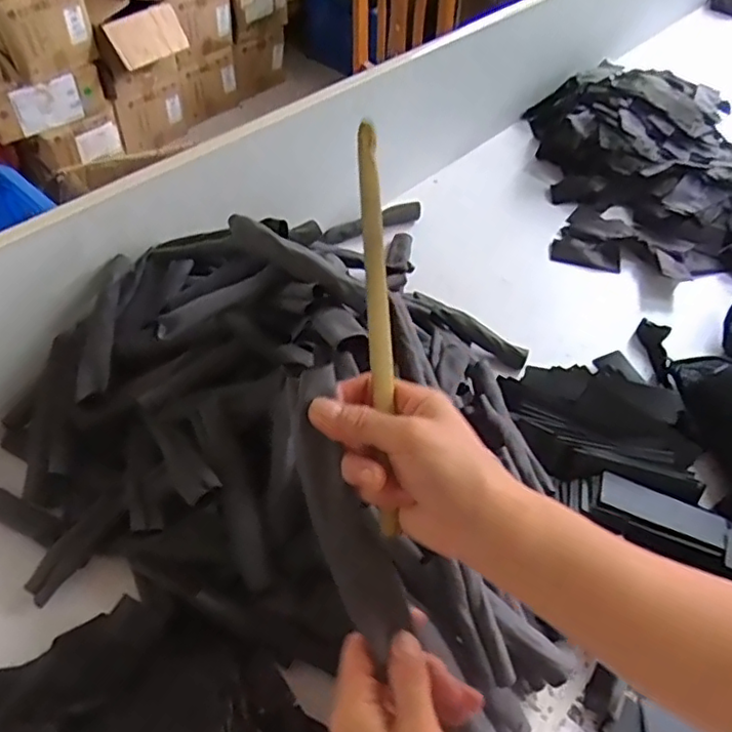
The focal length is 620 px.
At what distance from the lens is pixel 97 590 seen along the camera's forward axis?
0.648 metres

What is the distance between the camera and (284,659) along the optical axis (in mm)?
618

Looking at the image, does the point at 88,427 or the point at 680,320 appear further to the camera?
the point at 680,320

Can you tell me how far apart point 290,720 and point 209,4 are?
2.447m

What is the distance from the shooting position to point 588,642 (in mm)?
350

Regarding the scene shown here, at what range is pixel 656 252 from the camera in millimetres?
1057

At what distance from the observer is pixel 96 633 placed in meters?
0.594

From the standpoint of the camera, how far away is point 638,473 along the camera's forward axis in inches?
29.59

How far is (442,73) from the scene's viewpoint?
4.301 ft

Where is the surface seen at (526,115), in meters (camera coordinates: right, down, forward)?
(0.338, -0.528, 1.309)

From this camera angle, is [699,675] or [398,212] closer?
[699,675]

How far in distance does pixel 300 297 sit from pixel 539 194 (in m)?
0.749

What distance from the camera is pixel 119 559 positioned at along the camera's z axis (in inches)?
26.49

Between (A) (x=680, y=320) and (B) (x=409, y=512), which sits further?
(A) (x=680, y=320)

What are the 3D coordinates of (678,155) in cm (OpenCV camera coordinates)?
(60.6, -40.9, 120.7)

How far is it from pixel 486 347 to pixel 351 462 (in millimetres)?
582

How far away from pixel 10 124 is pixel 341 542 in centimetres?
211.7

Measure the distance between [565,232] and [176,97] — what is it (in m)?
1.882

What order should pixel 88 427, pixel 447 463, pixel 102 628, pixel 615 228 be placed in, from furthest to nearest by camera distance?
1. pixel 615 228
2. pixel 88 427
3. pixel 102 628
4. pixel 447 463

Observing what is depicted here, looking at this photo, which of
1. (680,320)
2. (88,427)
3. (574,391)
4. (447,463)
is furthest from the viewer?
(680,320)

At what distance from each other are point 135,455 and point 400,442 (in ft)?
1.393

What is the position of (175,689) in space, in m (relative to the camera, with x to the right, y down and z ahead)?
(-0.168, 0.286, 0.549)

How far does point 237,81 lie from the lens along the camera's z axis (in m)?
2.618
